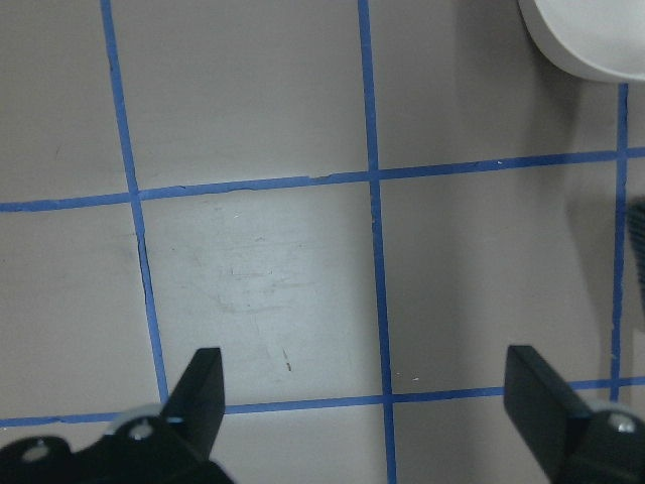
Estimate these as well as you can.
| closest to lens, the point at 526,221 or the point at 535,381 | point at 535,381 |
| the point at 198,292 z distance from camera (cm) | 48 |
| distance camera to the point at 84,127 (cm) | 46 |
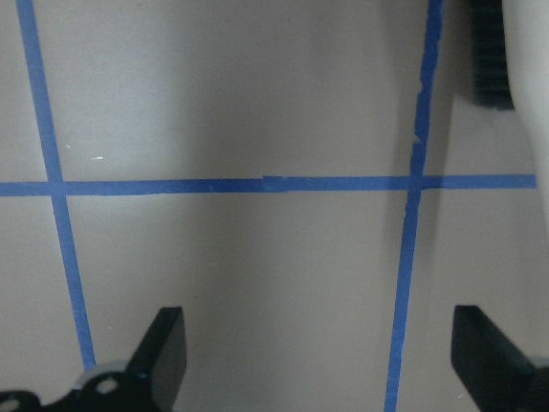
| closest to lens, the point at 361,312 or the point at 131,36 | point at 131,36 |
| the point at 287,127 z distance from camera (cm) | 29 |
| distance camera to the point at 158,258 (cm) | 32 |
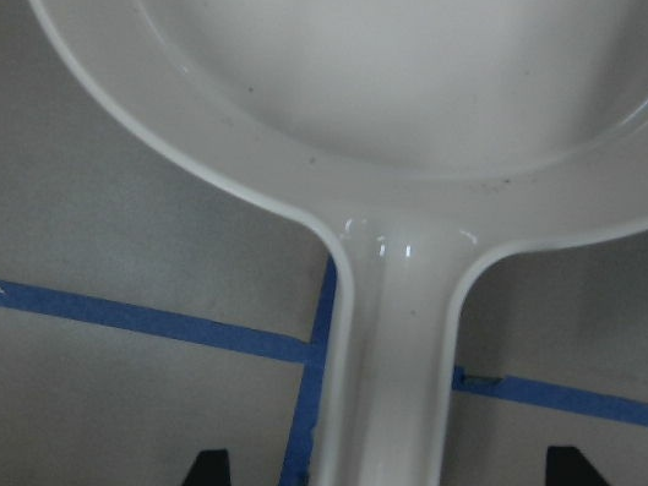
| closest to lens, the point at 115,464 or the point at 230,42 | point at 230,42 |
| the point at 60,109 z distance from camera (cm) | 19 |
| distance camera to the point at 417,460 (cm) | 14 |
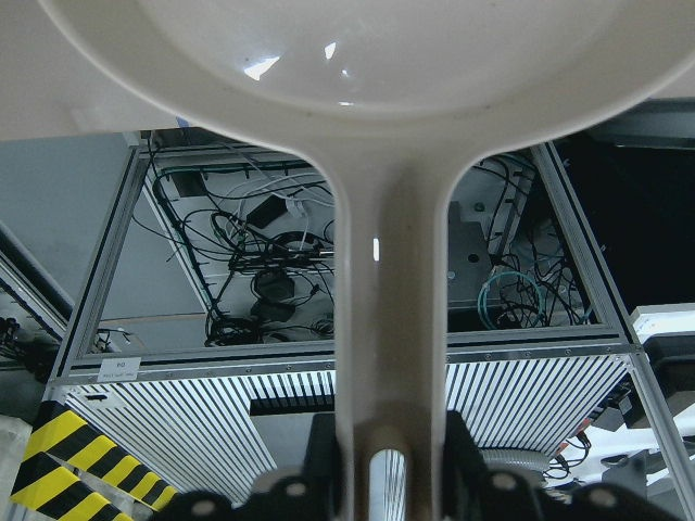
| closest to lens, the point at 115,91 or the point at 550,406 | point at 115,91 |
| the point at 539,450 z distance from camera (cm) | 138 |
| distance camera to the point at 596,220 (cm) | 123 |
